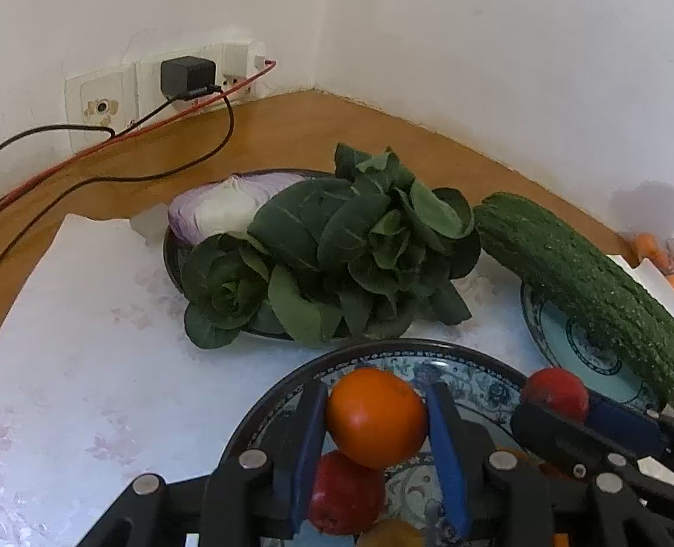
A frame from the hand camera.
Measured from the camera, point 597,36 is 28.7 cm away.
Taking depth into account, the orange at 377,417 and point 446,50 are 50.7 cm apart.
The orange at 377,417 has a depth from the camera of 10.1 cm.
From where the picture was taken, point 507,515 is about 5.4 cm away.
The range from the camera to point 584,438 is 9.1 cm.
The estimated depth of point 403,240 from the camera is 17.4 cm.
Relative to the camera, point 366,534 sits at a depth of 10.0 cm.
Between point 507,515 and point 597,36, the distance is 50.9 cm.
